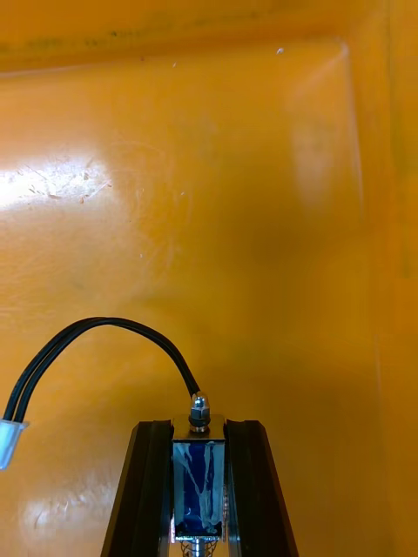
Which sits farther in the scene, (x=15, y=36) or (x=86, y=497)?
(x=86, y=497)

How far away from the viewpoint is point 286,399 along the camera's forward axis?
129mm

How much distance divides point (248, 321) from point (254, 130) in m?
0.066

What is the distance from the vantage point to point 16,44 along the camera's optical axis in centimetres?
9.2

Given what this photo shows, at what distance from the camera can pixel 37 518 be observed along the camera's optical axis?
123mm

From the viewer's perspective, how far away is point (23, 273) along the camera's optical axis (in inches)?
4.38

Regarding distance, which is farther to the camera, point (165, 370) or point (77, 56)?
point (165, 370)

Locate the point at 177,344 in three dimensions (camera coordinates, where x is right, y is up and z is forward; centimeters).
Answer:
(-0.8, -2.6, 12.1)

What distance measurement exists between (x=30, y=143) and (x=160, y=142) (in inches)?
1.61

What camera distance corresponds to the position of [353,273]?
12.5 cm

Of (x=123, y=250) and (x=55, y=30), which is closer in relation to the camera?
(x=55, y=30)

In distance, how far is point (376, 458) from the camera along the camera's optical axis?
0.451 ft

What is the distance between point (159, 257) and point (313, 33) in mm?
88

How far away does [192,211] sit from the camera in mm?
115

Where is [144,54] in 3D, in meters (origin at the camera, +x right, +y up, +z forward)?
(-0.017, 0.067, 0.105)

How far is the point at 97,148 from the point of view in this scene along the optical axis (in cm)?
10.9

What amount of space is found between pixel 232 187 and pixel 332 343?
0.225 feet

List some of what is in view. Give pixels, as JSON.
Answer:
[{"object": "thin black cable", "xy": [111, 322]}]
